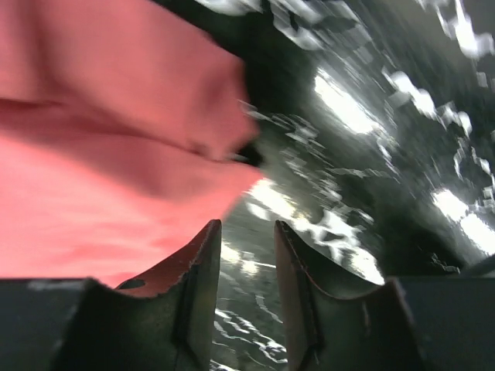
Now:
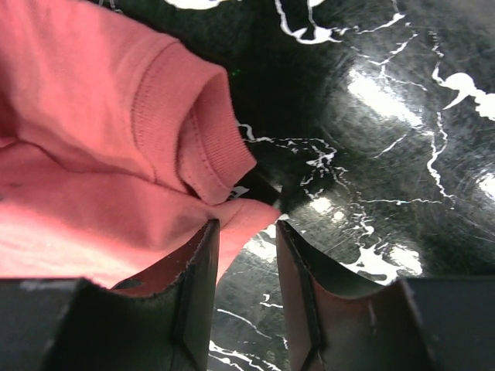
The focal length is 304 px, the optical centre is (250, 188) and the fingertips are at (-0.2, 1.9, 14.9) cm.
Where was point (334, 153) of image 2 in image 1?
[307, 128]
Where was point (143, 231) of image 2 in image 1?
[151, 182]
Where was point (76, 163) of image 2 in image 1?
[104, 122]
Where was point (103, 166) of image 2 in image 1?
[125, 125]
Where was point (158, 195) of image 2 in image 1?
[167, 152]
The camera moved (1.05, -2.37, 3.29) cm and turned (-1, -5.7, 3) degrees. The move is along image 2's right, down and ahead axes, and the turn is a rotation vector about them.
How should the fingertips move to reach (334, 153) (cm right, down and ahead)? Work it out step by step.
Match in image 1: (307, 128)
Lens distortion: small
Without the rotation = (307, 128) rotated by (1, 5.7, -3) degrees = (336, 117)
Disparity in y = 117 - 153 = -36 px
Pixels from centre = 117 - 188 = -71 px
Depth = (focal length × move down - pixels from centre × move ahead) / disparity = (304 × (-2.37) - (-71) × 3.29) / (-36) = (-720.48 - (-233.59)) / (-36) = -486.89 / (-36) = 13.5 cm
Right of the camera = (x - centre x) × depth / focal length = (334 - 250) × 13.5 / 304 = 3.7 cm
Down from the camera = (y - centre y) × depth / focal length = (153 - 188) × 13.5 / 304 = -1.6 cm
From the fingertips = (right, down, depth) - fingertips = (3.7, -1.6, 13.5) - (-0.2, 1.9, 14.9) = (3.9, -3.5, -1.4) cm
If I closed now, would that point be between the fingertips? no
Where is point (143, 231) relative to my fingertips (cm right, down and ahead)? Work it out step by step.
Match in image 1: (151, 182)
Lens distortion: small
Without the rotation = (151, 182) rotated by (1, 5.7, -3) degrees = (183, 181)
Disparity in y = 181 - 231 = -50 px
Pixels from centre = 181 - 188 = -7 px
Depth = (focal length × move down - pixels from centre × move ahead) / disparity = (304 × (-2.37) - (-7) × 3.29) / (-50) = (-720.48 - (-23.03)) / (-50) = -697.45 / (-50) = 13.9 cm
Right of the camera = (x - centre x) × depth / focal length = (143 - 250) × 13.9 / 304 = -4.9 cm
Down from the camera = (y - centre y) × depth / focal length = (231 - 188) × 13.9 / 304 = 2.0 cm
From the fingertips = (right, down, depth) - fingertips = (-4.9, 2.0, 13.9) - (-0.2, 1.9, 14.9) = (-4.7, 0.1, -1.0) cm
If I closed now, would that point be between the fingertips? maybe
